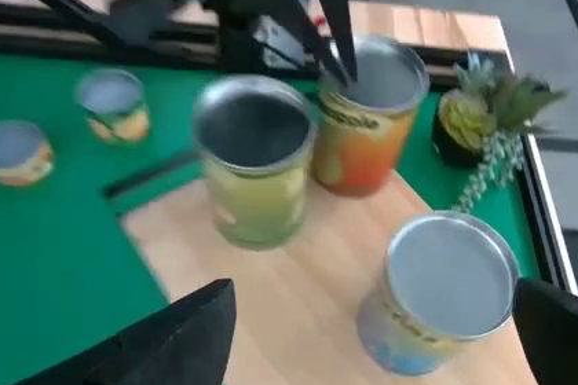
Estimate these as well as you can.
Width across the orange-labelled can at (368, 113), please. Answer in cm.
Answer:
6.3 cm
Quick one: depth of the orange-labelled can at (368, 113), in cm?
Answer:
26.9 cm
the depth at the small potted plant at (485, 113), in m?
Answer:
0.515 m
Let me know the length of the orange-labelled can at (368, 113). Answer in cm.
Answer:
11.2 cm
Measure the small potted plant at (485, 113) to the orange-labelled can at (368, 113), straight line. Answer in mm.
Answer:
293 mm
